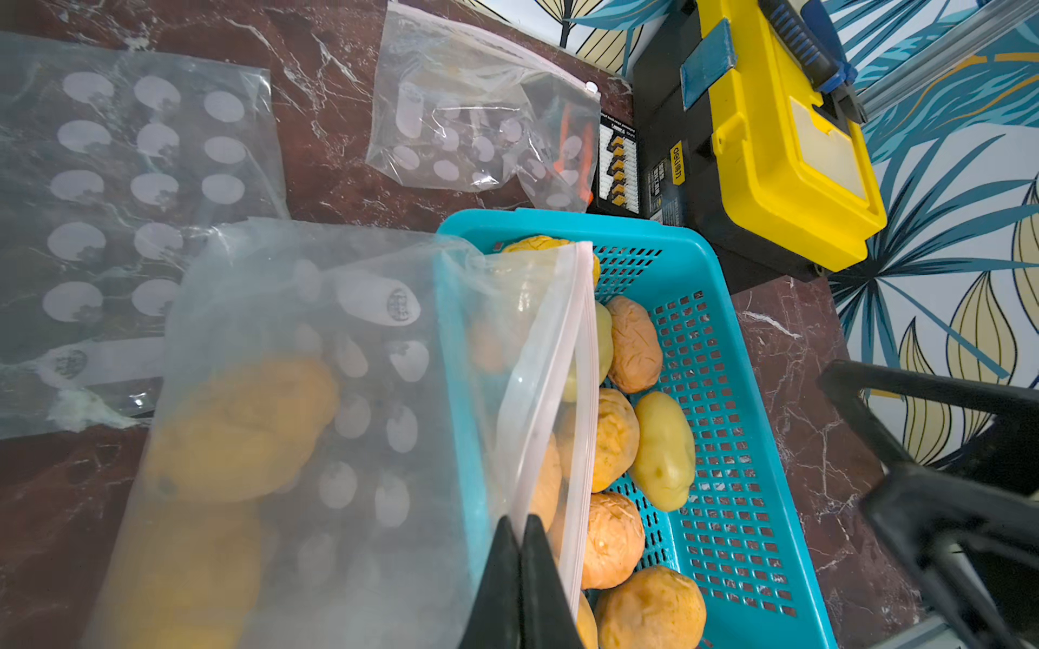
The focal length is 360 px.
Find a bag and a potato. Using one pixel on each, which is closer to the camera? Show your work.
Bag: at (481, 113), depth ≈ 40.3 cm
Potato: at (636, 366), depth ≈ 32.8 cm
Comparison: 32.8 < 40.3
Closer: potato
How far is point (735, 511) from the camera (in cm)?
30.8
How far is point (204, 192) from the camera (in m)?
0.269
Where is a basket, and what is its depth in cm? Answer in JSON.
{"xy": [730, 539], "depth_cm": 31.0}
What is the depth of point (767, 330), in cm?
51.8
